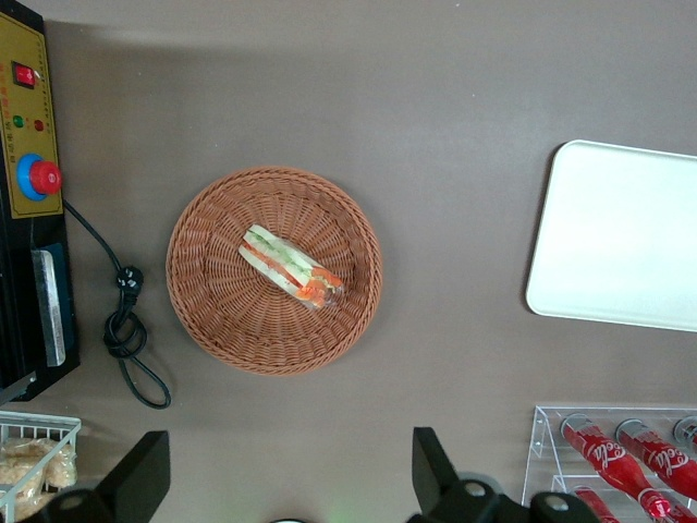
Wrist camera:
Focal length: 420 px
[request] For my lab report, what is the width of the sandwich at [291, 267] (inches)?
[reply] 2.2 inches
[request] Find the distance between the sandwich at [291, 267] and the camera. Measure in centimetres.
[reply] 55.7 centimetres
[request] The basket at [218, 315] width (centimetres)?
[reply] 28.7 centimetres
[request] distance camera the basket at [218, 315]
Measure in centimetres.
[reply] 59.9 centimetres
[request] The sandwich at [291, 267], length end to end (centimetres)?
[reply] 14.8 centimetres
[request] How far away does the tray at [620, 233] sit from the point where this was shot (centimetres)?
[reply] 62.3 centimetres
